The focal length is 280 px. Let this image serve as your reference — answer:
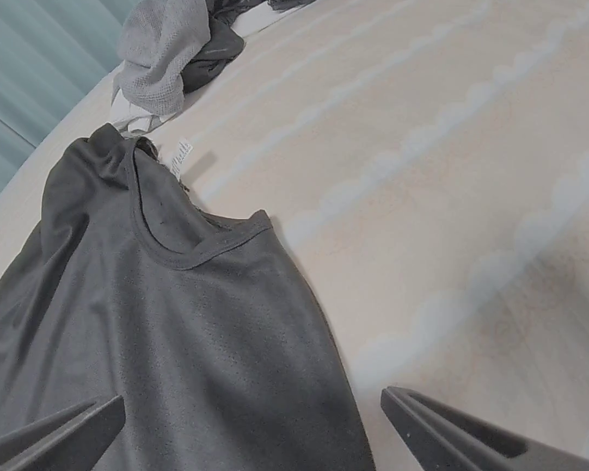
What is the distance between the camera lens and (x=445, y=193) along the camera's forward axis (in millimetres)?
130

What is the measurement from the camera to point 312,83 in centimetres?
21.9

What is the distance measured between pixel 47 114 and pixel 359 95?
1.613 metres

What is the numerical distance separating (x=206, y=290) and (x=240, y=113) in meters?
0.165

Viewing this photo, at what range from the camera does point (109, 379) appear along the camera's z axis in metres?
0.135

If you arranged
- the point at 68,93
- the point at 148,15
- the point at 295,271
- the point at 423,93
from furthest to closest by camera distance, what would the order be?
the point at 68,93
the point at 148,15
the point at 423,93
the point at 295,271

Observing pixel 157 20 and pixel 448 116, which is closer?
pixel 448 116

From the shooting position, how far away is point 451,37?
191mm

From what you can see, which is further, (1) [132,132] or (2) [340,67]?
(1) [132,132]

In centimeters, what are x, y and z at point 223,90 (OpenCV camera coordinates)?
(-7.2, -15.8, 28.0)

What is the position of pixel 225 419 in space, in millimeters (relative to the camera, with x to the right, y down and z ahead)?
(-28, 80, 105)

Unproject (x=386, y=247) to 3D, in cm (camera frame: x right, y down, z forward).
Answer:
(4.2, 0.5, 12.7)

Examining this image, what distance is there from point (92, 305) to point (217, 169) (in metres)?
0.139

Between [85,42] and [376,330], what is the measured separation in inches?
62.66

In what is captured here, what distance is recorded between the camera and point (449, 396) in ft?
0.288

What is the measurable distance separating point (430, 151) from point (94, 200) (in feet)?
0.967

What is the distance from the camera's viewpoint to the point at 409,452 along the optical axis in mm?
82

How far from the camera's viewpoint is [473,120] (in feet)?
0.474

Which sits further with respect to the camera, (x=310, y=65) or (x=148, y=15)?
(x=148, y=15)

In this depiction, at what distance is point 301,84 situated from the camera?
22.6 cm

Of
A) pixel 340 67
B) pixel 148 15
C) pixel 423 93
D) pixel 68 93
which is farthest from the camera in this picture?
pixel 68 93

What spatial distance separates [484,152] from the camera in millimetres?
132

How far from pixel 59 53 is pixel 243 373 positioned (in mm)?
1603
